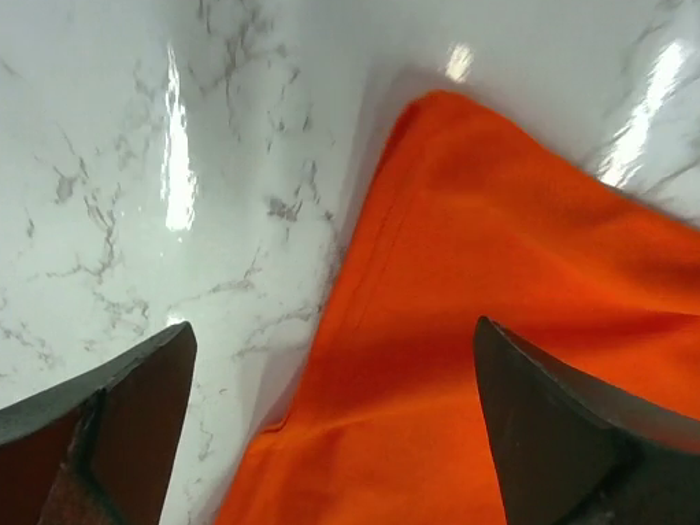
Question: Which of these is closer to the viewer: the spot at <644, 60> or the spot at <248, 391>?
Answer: spot at <644, 60>

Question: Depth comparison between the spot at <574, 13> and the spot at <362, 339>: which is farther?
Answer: spot at <362, 339>

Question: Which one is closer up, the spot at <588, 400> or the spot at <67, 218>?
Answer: spot at <588, 400>

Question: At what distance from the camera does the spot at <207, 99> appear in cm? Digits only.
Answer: 16.4

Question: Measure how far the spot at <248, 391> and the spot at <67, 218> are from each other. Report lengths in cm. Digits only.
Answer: 10.4

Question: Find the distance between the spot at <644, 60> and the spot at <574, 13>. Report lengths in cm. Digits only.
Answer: 3.0

